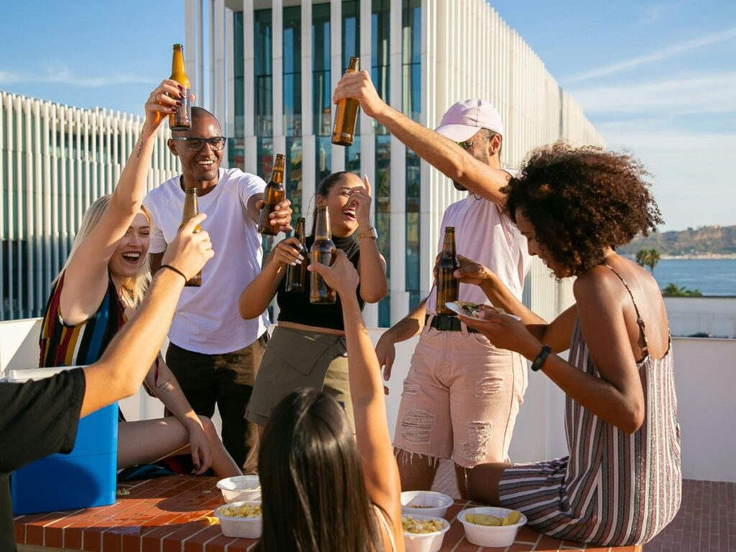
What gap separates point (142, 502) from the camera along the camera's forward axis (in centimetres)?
238

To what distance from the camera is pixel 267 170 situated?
105ft

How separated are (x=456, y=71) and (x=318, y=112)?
6094 millimetres

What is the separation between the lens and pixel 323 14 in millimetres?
31531

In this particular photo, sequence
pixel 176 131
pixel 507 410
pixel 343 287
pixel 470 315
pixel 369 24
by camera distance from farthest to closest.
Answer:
pixel 369 24 → pixel 176 131 → pixel 507 410 → pixel 470 315 → pixel 343 287

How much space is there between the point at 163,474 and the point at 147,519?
481 mm

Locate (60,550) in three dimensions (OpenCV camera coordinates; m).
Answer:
(-0.86, 0.76, 2.20)

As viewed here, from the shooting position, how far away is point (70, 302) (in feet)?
8.34

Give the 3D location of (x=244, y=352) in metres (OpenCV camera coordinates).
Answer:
(-0.52, 0.32, 3.32)

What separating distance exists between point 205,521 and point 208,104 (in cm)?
3230

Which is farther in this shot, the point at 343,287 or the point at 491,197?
the point at 491,197

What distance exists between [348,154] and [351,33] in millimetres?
4865

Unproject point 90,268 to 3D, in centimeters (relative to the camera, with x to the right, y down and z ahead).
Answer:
(-88, -2, 249)

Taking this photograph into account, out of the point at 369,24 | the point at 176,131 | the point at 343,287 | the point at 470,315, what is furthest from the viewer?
the point at 369,24

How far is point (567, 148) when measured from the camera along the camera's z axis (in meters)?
2.27

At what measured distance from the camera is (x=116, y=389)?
1.39 m

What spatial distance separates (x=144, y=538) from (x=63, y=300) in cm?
87

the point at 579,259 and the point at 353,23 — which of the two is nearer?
the point at 579,259

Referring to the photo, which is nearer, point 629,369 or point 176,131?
point 629,369

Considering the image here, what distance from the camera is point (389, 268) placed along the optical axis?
30656 mm

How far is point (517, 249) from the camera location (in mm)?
2814

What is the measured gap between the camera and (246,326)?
3.35 m

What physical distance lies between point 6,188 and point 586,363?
1516 inches
